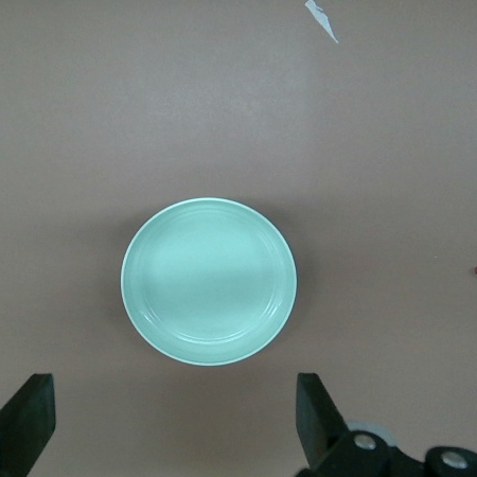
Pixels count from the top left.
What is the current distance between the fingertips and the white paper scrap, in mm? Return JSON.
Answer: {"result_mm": 420}
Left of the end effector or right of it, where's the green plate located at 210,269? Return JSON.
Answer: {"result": "right"}
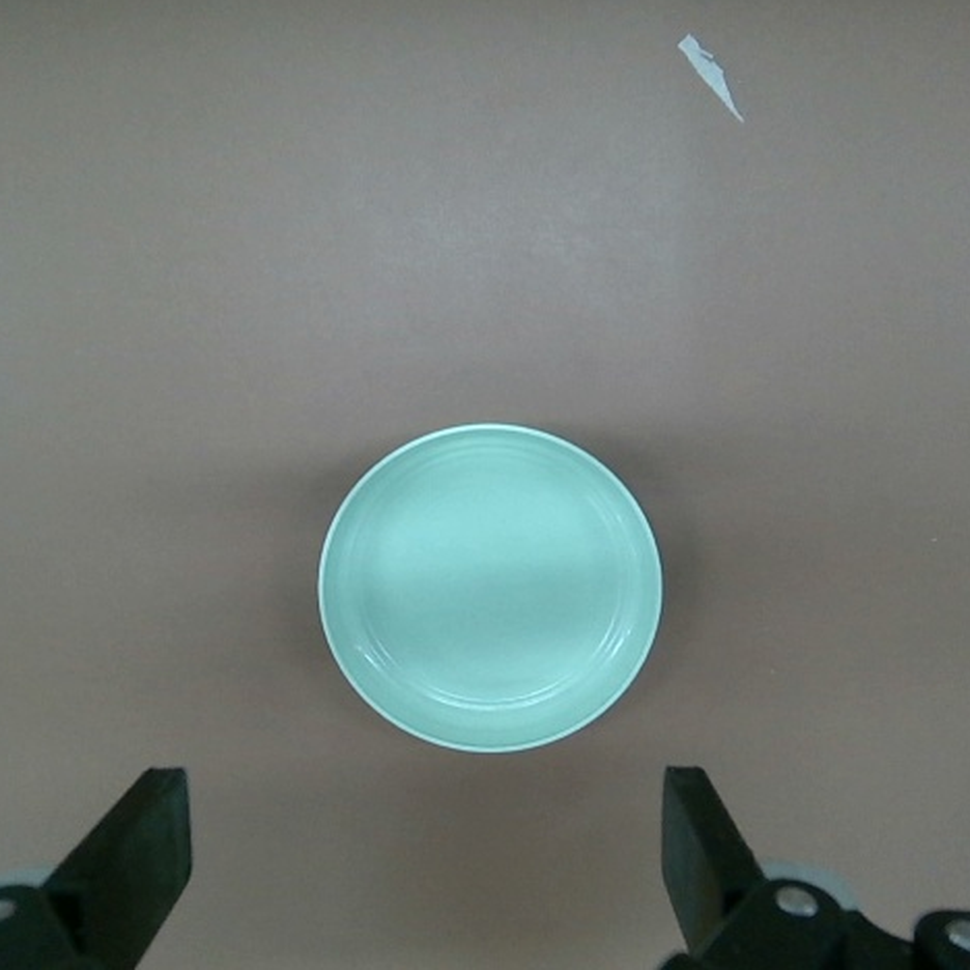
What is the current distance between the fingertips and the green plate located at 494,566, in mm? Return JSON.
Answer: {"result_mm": 318}
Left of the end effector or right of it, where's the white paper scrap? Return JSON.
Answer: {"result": "right"}
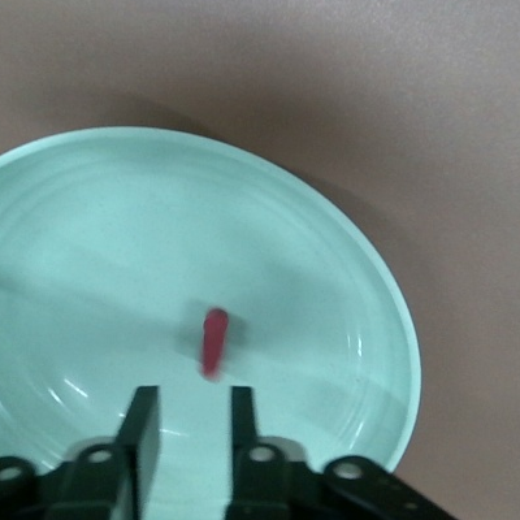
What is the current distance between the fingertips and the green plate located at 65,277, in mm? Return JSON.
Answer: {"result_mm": 77}
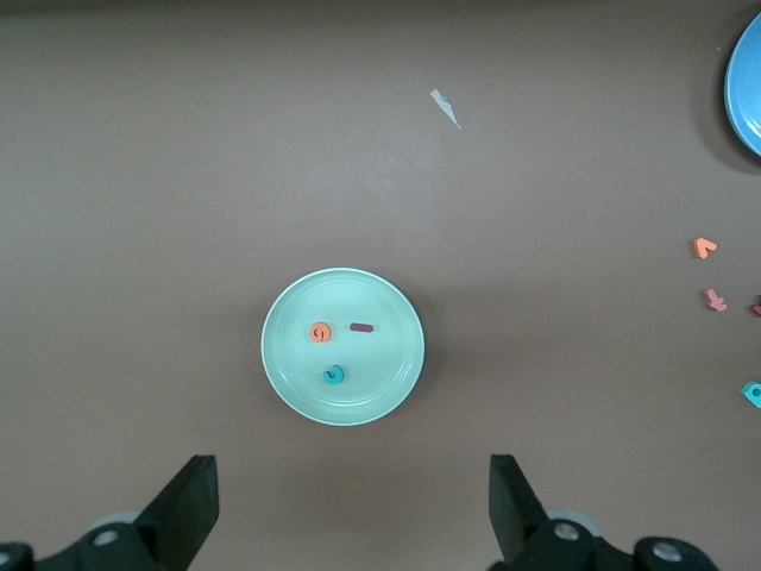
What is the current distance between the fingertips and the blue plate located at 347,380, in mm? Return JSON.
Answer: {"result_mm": 426}
